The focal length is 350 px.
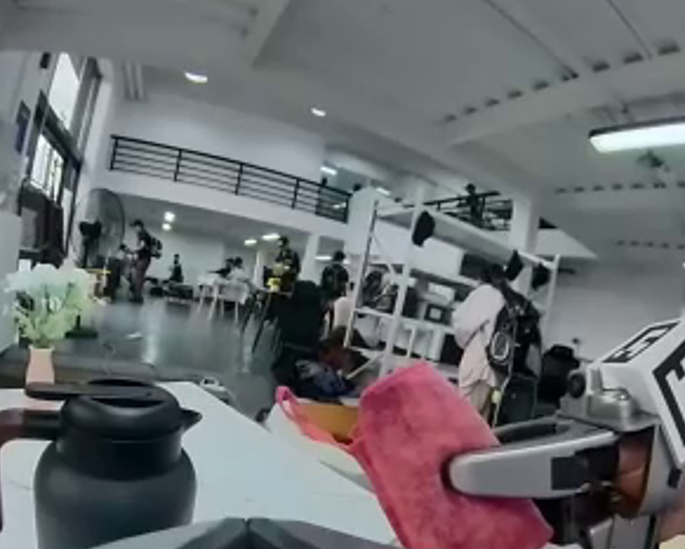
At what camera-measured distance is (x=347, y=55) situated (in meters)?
2.709

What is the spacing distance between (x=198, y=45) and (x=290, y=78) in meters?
0.773

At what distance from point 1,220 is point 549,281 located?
15.670 feet

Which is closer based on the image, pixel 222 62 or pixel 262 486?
pixel 262 486

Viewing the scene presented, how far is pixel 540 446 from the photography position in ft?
0.622

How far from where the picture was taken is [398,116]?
10.997ft

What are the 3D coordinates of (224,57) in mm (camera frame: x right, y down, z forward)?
(-816, -1728, 2547)

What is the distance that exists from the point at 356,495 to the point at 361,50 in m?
2.945

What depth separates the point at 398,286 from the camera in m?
2.752

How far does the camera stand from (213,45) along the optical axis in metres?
2.467

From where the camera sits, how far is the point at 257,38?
234.5 centimetres

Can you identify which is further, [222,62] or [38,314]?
[222,62]

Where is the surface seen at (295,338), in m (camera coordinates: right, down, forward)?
(-0.351, 0.483, 2.685)

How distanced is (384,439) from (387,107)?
349.8 centimetres

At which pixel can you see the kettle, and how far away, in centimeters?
(111, 470), 17.3 centimeters

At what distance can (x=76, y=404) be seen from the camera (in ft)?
0.586

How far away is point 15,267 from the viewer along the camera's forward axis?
1948mm

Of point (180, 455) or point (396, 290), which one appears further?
point (396, 290)
